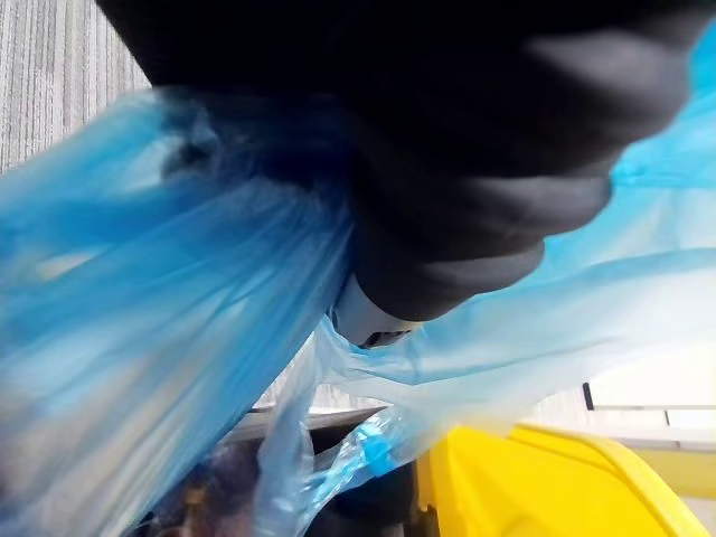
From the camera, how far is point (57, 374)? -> Looks like 7.8 cm.
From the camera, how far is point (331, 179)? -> Looks like 8.0 cm.
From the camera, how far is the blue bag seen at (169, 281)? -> Looks like 8.4 cm.
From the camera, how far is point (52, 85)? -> Looks like 56.4 cm.
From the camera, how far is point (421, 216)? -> Looks like 6.2 cm.
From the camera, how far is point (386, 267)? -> Looks like 7.6 cm.
